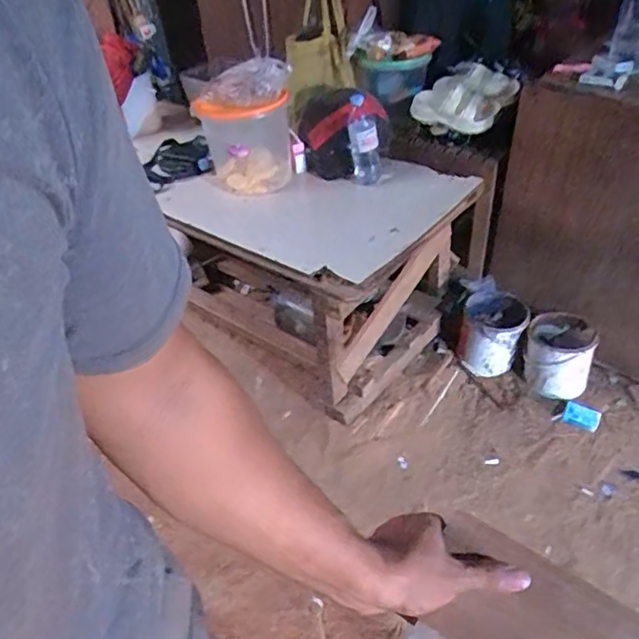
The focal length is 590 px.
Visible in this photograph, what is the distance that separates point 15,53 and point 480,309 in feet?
5.503

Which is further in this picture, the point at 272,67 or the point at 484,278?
the point at 484,278

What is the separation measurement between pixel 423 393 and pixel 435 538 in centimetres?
121.8

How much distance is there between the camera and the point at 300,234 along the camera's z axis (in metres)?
1.478

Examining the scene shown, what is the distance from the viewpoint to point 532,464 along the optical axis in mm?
1578

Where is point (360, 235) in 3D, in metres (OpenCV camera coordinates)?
(0.103, -0.209, 1.471)

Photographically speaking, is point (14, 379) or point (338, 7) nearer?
point (14, 379)

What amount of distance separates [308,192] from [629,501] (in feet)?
3.697

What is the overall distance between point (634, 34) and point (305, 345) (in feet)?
3.589

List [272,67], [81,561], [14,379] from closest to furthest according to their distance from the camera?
1. [14,379]
2. [81,561]
3. [272,67]

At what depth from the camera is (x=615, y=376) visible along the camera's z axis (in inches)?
65.30

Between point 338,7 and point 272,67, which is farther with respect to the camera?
point 338,7

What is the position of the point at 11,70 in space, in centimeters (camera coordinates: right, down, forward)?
(-10.3, -8.3, 19.8)

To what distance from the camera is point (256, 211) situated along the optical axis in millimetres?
1574

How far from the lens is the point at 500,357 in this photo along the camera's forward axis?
1719mm

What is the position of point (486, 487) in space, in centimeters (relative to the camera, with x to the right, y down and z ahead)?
(42.7, 43.1, 151.8)

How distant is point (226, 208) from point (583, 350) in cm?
101.1

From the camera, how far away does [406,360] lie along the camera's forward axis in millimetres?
1771

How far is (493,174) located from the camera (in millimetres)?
1565

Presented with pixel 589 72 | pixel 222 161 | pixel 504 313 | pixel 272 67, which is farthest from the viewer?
pixel 504 313

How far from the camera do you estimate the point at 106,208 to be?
26.0cm

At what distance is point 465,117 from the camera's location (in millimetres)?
1537

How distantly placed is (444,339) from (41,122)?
165.6 centimetres
